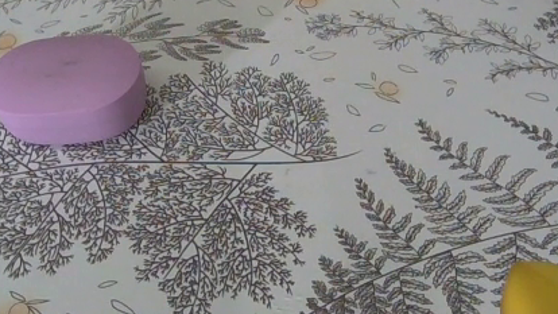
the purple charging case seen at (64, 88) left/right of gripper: left
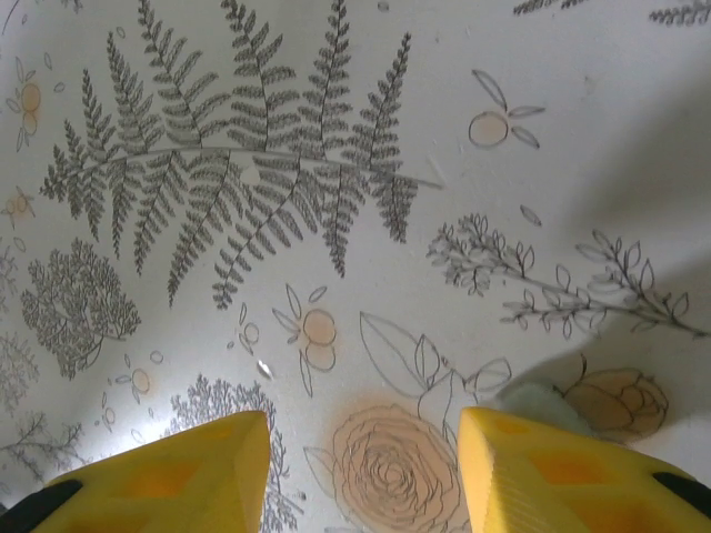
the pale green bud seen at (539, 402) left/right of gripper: right
